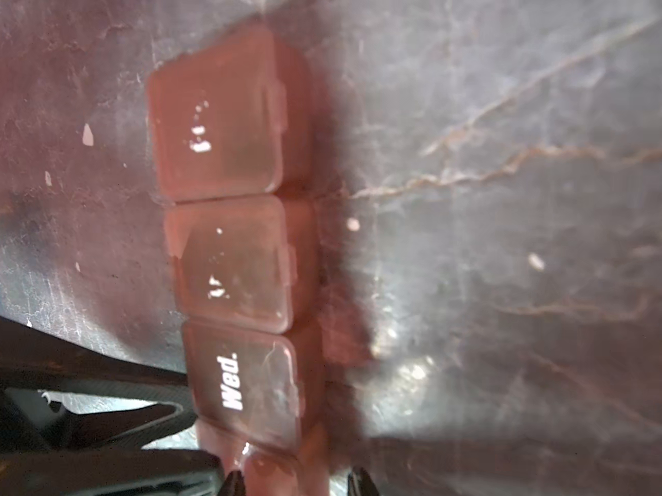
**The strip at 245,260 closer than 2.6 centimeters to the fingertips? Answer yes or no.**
no

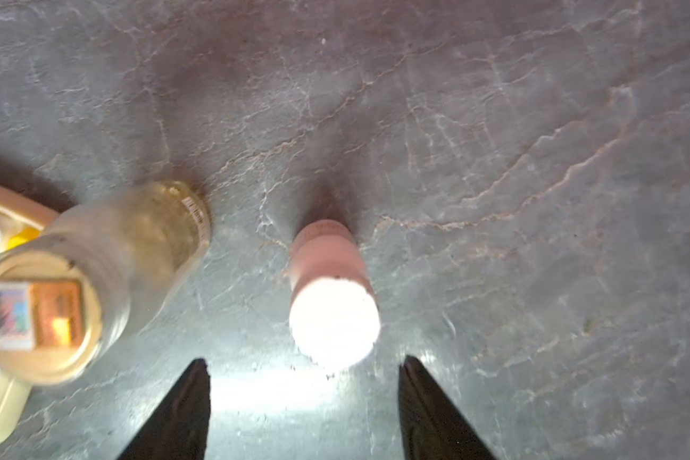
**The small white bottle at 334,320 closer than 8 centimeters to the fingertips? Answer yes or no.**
yes

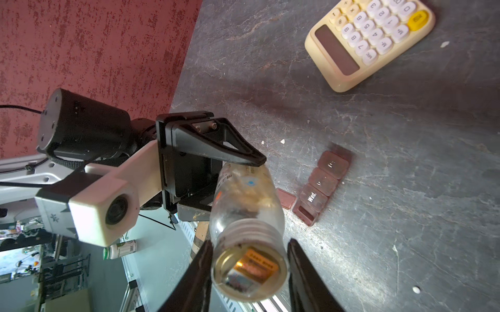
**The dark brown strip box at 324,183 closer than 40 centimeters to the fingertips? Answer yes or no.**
yes

